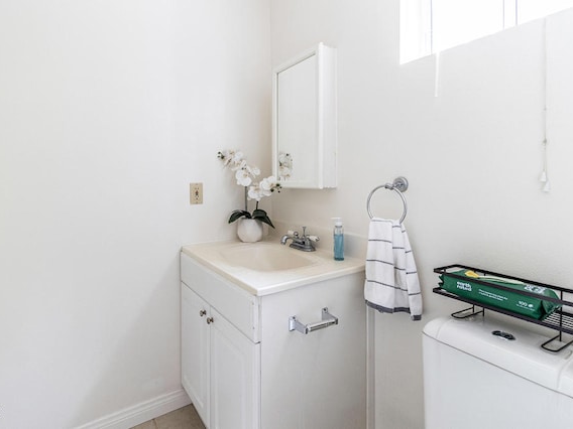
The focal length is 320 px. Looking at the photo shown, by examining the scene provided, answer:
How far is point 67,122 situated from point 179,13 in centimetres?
80

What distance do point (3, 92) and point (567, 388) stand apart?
204 cm

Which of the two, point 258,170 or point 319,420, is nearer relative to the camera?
point 319,420

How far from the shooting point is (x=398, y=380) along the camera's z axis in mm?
1291

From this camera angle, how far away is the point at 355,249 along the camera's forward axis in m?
1.44

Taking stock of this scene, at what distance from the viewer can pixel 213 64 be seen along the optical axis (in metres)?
1.76

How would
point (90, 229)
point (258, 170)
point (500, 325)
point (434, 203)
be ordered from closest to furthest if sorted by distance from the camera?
point (500, 325), point (434, 203), point (90, 229), point (258, 170)

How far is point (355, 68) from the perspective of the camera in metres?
1.41

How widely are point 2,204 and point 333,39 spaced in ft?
5.26

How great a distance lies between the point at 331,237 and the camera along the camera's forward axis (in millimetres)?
1584

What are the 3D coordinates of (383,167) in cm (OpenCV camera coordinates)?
(40, -19, 132)

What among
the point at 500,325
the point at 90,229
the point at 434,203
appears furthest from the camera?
the point at 90,229

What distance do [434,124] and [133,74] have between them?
4.52 ft

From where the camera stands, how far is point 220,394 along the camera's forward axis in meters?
1.28

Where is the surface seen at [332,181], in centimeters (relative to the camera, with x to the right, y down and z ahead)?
(22, -16, 153)

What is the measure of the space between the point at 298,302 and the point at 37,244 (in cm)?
115

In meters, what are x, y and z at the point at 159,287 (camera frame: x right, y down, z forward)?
(-0.66, 0.38, 1.66)

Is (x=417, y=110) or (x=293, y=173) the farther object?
(x=293, y=173)

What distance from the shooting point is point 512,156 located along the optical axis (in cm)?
95

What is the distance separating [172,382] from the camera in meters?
1.71

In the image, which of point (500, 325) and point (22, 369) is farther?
point (22, 369)

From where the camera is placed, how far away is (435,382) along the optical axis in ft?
3.06

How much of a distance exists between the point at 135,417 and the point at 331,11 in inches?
87.1
